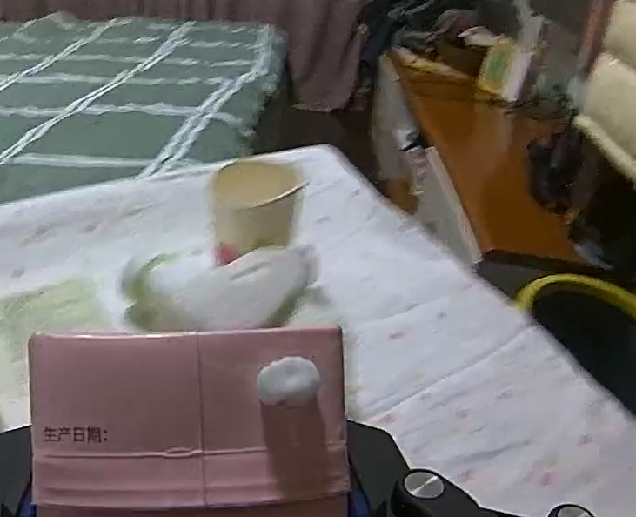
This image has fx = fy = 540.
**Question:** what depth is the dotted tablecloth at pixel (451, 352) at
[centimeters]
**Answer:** 36.8

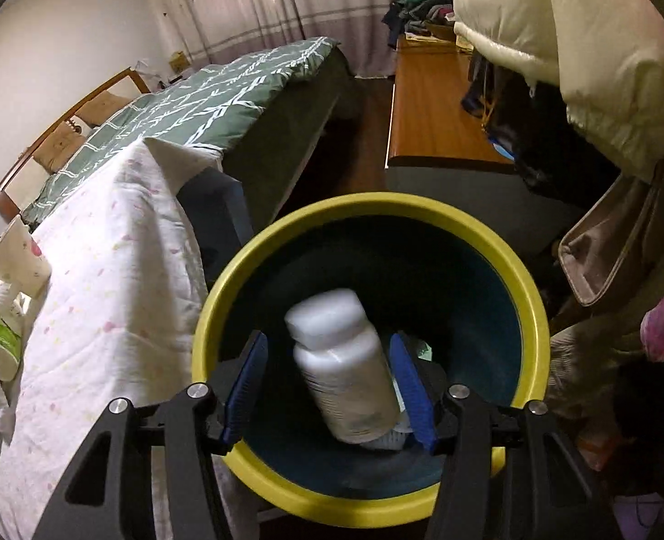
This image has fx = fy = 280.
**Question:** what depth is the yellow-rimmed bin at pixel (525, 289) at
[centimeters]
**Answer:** 14.8

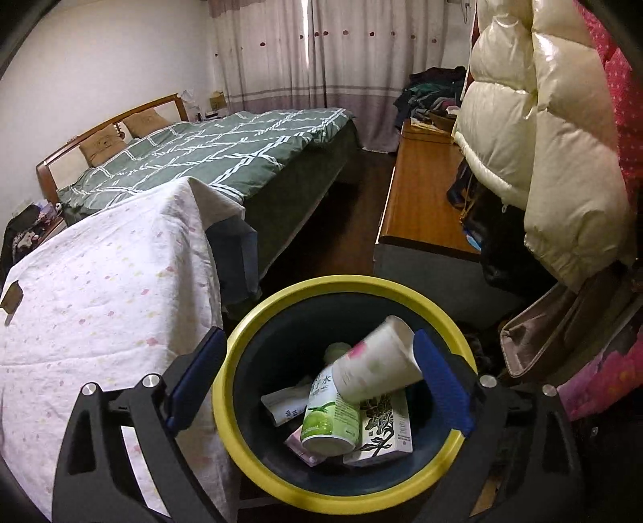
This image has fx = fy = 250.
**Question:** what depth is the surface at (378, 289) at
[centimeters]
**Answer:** 25.8

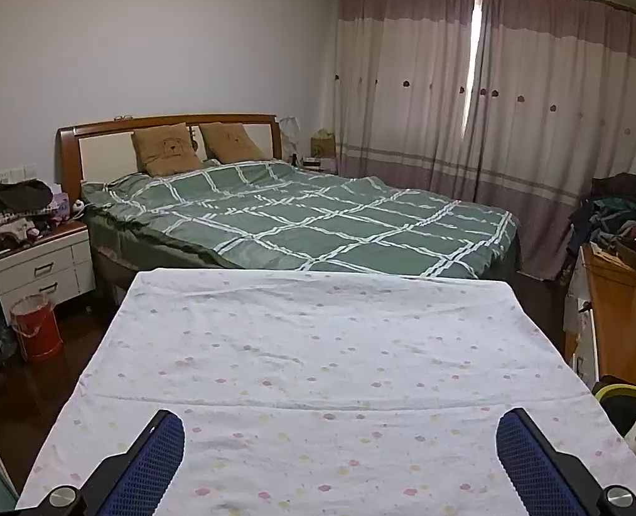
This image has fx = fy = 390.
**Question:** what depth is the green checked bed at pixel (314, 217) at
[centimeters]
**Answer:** 176.5

